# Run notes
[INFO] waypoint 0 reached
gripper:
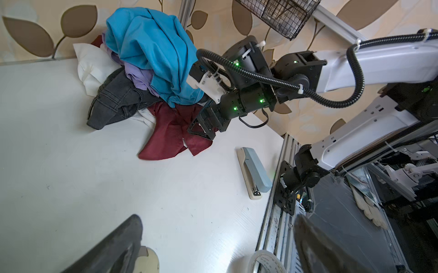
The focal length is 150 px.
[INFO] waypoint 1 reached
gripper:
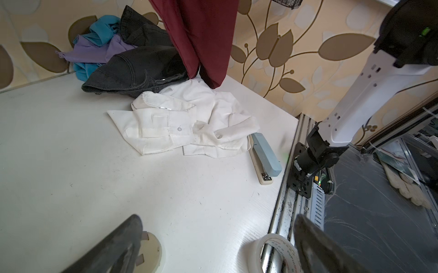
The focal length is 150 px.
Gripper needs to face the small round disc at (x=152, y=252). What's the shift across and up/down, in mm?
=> It needs 80 mm left and 115 mm down.
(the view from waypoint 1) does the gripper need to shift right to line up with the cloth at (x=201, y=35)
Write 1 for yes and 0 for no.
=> 0
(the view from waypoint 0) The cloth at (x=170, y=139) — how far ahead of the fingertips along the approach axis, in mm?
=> 308 mm ahead.
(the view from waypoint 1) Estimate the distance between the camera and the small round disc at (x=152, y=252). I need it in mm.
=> 186 mm or so.
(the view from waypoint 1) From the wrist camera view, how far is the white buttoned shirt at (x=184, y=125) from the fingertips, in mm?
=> Roughly 378 mm.
